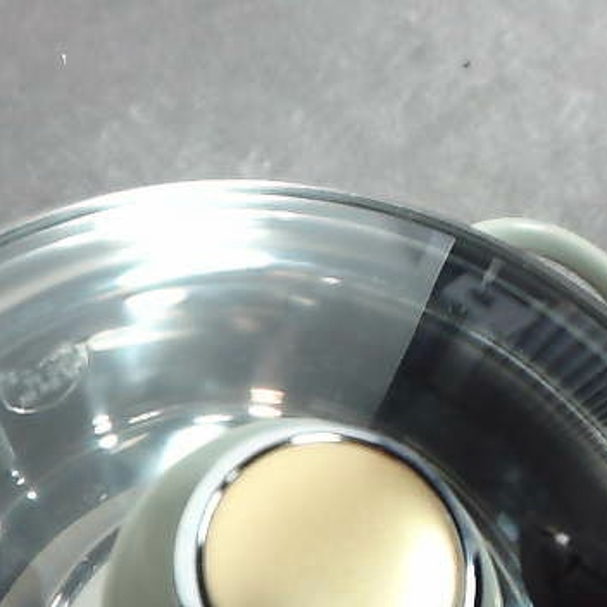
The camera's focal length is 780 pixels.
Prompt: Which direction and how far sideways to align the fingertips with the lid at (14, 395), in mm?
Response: 65 mm to the left

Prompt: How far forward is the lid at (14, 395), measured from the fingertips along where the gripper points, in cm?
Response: Approx. 7.8 cm

